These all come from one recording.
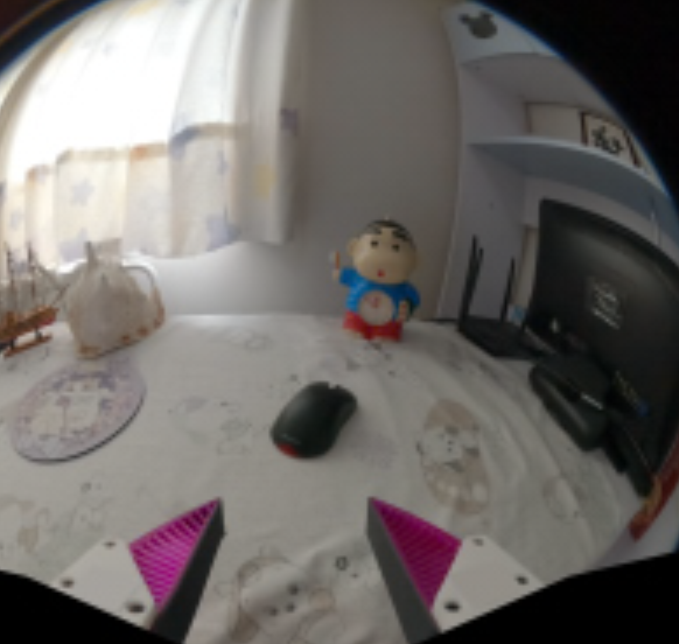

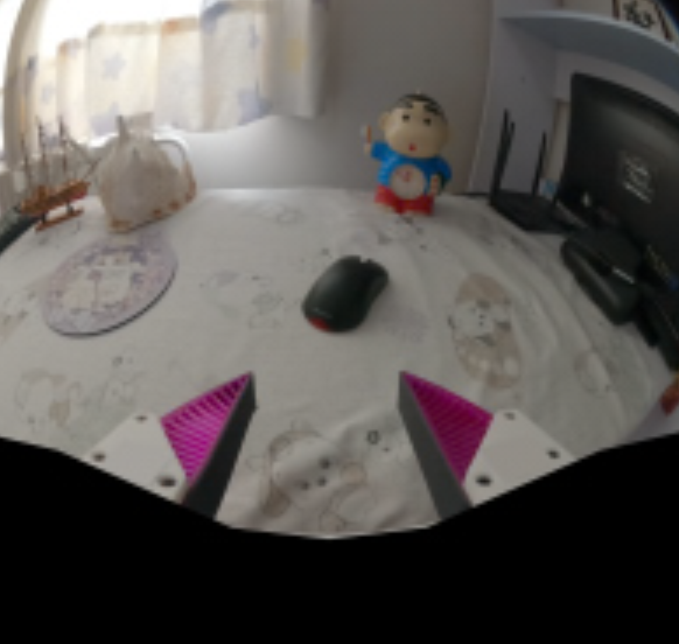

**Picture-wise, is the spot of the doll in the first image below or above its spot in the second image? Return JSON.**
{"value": "below"}

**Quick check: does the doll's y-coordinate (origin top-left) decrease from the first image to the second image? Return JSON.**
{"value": "yes"}

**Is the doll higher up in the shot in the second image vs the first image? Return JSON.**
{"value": "yes"}

